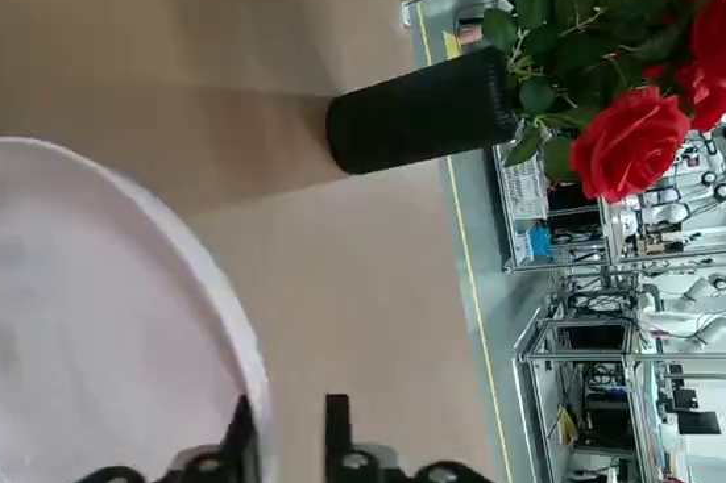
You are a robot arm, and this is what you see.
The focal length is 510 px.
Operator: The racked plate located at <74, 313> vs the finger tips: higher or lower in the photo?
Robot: Higher.
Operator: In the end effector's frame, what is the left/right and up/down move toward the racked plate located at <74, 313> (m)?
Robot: Left by 0.076 m, up by 0.027 m.
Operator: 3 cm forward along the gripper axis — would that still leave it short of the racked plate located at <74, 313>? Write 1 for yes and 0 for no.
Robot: 0
